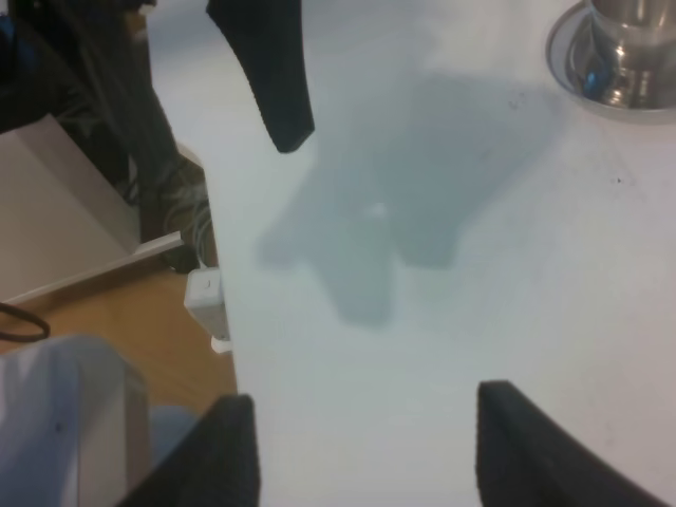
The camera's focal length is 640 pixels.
The surface at (x=427, y=212) and the surface at (x=409, y=216): distance? Tell me briefly. It comes to 0.009 metres.
How far off is the surface at (x=409, y=216) from whoever took this picture? Tell me briefly. About 0.322 metres.
Could you estimate how far the surface at (x=427, y=212) is from the camera? Tell me briefly. Maybe 0.320 metres.
Depth reading at the surface at (x=565, y=133)? Tell me briefly. The surface at (x=565, y=133) sits about 0.321 metres away.
